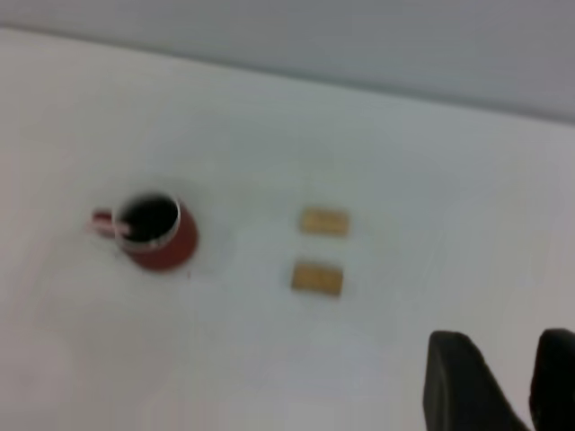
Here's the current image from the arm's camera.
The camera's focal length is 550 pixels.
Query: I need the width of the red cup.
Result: 10.2 cm.
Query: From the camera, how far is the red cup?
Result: 67.9 cm.
